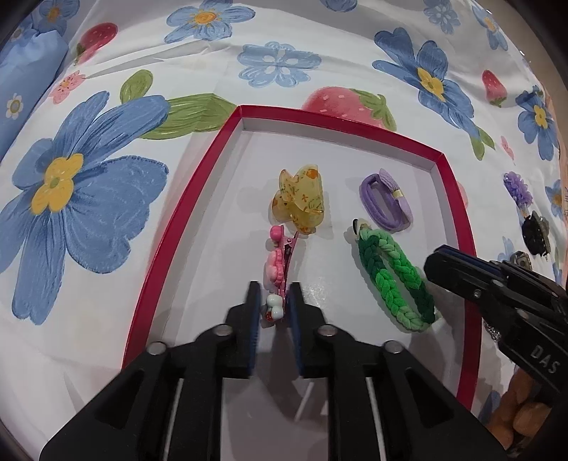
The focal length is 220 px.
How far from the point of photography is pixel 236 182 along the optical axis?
0.16 m

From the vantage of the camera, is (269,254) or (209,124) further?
(209,124)

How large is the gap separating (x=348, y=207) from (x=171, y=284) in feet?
0.44

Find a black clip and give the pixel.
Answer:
(534, 233)

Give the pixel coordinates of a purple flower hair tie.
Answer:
[517, 186]

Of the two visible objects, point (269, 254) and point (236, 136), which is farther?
point (236, 136)

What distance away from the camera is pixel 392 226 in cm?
15.0

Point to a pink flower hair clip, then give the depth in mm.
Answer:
(276,263), 124 mm

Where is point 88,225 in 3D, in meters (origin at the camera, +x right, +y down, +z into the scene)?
(-0.146, -0.006, 0.128)

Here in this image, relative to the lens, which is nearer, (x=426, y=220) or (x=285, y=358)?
(x=285, y=358)

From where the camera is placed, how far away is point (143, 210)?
5.51 inches

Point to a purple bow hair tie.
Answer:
(386, 200)

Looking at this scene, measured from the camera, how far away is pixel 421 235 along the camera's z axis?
0.15 m

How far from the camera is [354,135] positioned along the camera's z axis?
7.21 inches

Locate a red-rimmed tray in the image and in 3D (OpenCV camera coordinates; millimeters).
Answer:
[171, 231], at (-61, -1, 121)

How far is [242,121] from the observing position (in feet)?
0.62

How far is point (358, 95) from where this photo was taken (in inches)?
8.32

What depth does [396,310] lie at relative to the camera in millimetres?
119

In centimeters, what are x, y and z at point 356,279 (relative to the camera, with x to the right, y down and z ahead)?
(5.5, 3.1, 13.6)

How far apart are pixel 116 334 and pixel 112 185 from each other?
11.8 centimetres

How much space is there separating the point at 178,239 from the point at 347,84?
0.868 feet

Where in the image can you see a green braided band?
[394, 279]

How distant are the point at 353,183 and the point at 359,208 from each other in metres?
0.03
